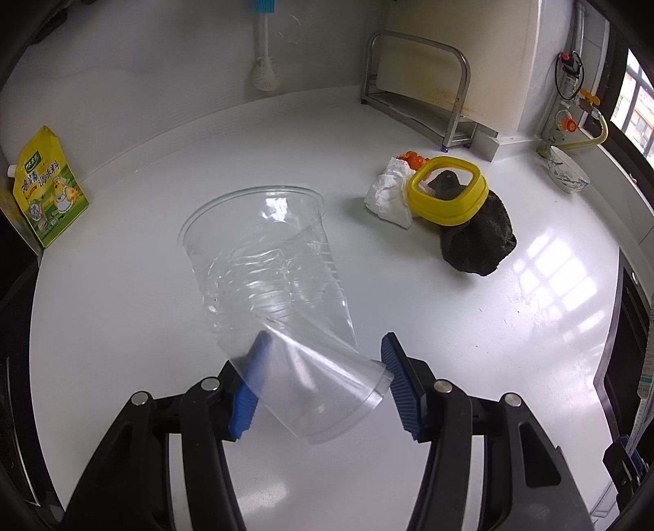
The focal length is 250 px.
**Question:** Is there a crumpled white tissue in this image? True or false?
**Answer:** true

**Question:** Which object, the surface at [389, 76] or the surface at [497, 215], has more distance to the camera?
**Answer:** surface at [389, 76]

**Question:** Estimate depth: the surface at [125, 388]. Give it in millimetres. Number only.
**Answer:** 134

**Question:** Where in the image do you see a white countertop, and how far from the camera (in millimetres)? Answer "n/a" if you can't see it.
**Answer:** [143, 326], 164mm

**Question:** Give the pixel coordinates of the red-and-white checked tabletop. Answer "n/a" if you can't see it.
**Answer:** n/a

